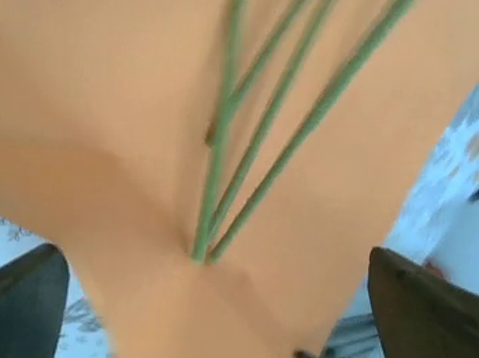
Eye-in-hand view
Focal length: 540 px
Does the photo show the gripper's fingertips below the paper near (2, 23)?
Yep
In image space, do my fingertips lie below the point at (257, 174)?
Yep
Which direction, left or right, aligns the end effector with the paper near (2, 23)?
Left
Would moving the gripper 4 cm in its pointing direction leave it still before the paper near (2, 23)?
Yep
